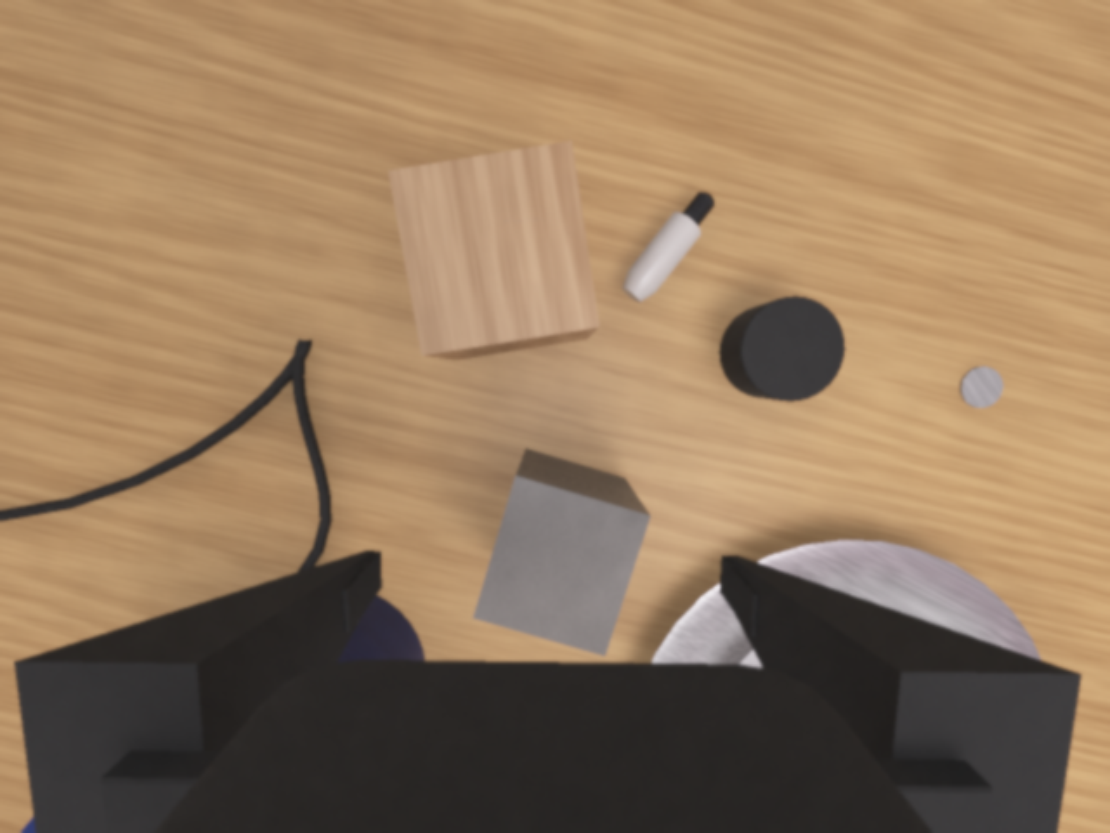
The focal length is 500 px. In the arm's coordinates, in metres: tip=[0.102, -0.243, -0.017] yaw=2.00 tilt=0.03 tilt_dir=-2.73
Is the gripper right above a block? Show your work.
Block: at (564, 552)
Going straight down, the gripper lands at: (551, 561)
Offset right in the image ≈ 0.004 m
Offset up in the image ≈ 0.002 m
Image right, in the arm's axes = (cos(yaw), sin(yaw)) = (cos(2.00), sin(2.00)) = (-0.416, 0.909)
Image up, in the arm's axes = (-sin(yaw), cos(yaw)) = (-0.909, -0.416)
Move = offset right × image right + offset up × image up = 0.004 × (-0.416, 0.909) + 0.002 × (-0.909, -0.416) = (-0.003, 0.003) m
Target = tip + move = (0.102, -0.243) + (-0.003, 0.003) = (0.099, -0.240) m
Length of the move = √((-0.003)² + 0.003²) = 0.004 m
Lined up (within 0.02 m)? 0.004 < 0.02, so yes
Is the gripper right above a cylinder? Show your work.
Cylinder: at (783, 349)
Going straight down, the gripper lands at: (551, 561)
Offset right in the image ≈ 0.089 m
Offset up in the image ≈ 0.072 m
Image right, in the arm's axes = (cos(yaw), sin(yaw)) = (cos(2.00), sin(2.00)) = (-0.416, 0.909)
Image up, in the arm's axes = (-sin(yaw), cos(yaw)) = (-0.909, -0.416)
Move = offset right × image right + offset up × image up = 0.089 × (-0.416, 0.909) + 0.072 × (-0.909, -0.416) = (-0.102, 0.051) m
Target = tip + move = (0.102, -0.243) + (-0.102, 0.051) = (0.000, -0.192) m
Length of the move = √((-0.102)² + 0.051²) = 0.114 m
Lined up (within 0.02 m)? 0.114 ≥ 0.02, so no
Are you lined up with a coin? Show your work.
Coin: at (980, 387)
Going straight down, the gripper lands at: (551, 561)
Offset right in the image ≈ 0.186 m
Offset up in the image ≈ 0.057 m
Image right, in the arm's axes = (cos(yaw), sin(yaw)) = (cos(2.00), sin(2.00)) = (-0.416, 0.909)
Image up, in the arm's axes = (-sin(yaw), cos(yaw)) = (-0.909, -0.416)
Move = offset right × image right + offset up × image up = 0.186 × (-0.416, 0.909) + 0.057 × (-0.909, -0.416) = (-0.129, 0.145) m
Target = tip + move = (0.102, -0.243) + (-0.129, 0.145) = (-0.027, -0.098) m
Length of the move = √((-0.129)² + 0.145²) = 0.194 m
Lined up (within 0.02 m)? 0.194 ≥ 0.02, so no
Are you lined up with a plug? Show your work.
Plug: at (666, 249)
Going straight down, the gripper lands at: (551, 561)
Offset right in the image ≈ 0.045 m
Offset up in the image ≈ 0.111 m
Image right, in the arm's axes = (cos(yaw), sin(yaw)) = (cos(2.00), sin(2.00)) = (-0.416, 0.909)
Image up, in the arm's axes = (-sin(yaw), cos(yaw)) = (-0.909, -0.416)
Move = offset right × image right + offset up × image up = 0.045 × (-0.416, 0.909) + 0.111 × (-0.909, -0.416) = (-0.120, -0.005) m
Target = tip + move = (0.102, -0.243) + (-0.120, -0.005) = (-0.018, -0.248) m
Length of the move = √((-0.120)² + (-0.005)²) = 0.120 m
Lined up (within 0.02 m)? 0.120 ≥ 0.02, so no
